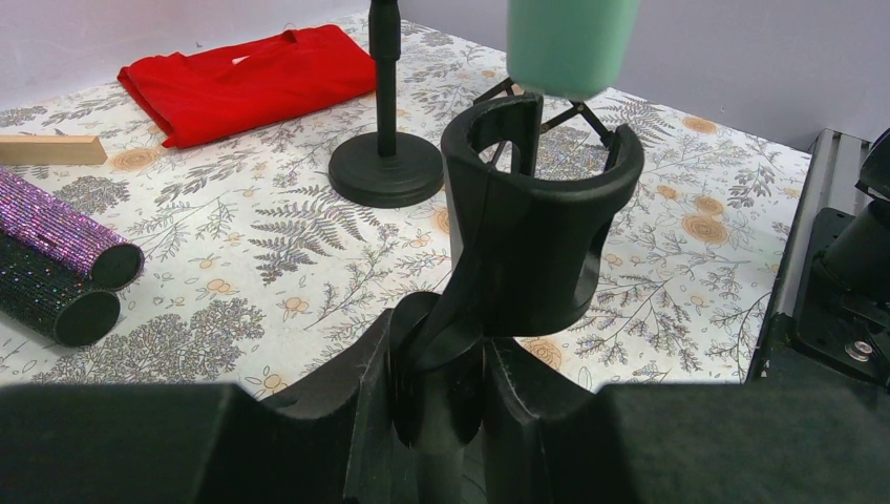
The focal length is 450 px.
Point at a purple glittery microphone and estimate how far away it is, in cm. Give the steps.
Pixel: (38, 219)
Edge pixels: (50, 257), (75, 211)
Apparent size = √((75 - 50)² + (257 - 211)²) = 52 px
Actual size ≈ 3.6 cm
Distance from the camera = focal length × actual size / apparent size = 450 × 3.6 / 52 = 31.2 cm
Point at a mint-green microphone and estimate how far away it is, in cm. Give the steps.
Pixel: (567, 34)
Edge pixels: (507, 50), (624, 50)
Apparent size = 624 - 507 = 117 px
Actual size ≈ 1.9 cm
Distance from the camera = focal length × actual size / apparent size = 450 × 1.9 / 117 = 7.3 cm
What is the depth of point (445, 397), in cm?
10.6
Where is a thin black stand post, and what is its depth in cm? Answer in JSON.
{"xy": [384, 170], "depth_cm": 40.5}
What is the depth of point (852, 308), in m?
0.328
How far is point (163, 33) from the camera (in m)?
0.580
